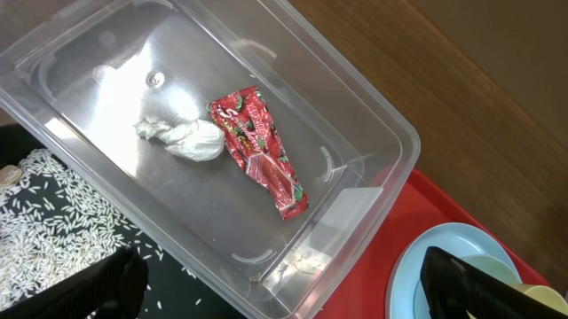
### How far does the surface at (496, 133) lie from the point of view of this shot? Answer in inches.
About 15.9 in.

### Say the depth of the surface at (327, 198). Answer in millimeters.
The camera is 306 mm from the surface at (327, 198).

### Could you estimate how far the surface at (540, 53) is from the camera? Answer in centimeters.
46.8 cm.

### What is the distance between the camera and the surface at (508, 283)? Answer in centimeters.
I'd estimate 27.1 cm.

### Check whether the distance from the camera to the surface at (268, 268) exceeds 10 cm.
yes

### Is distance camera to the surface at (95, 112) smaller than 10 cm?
no

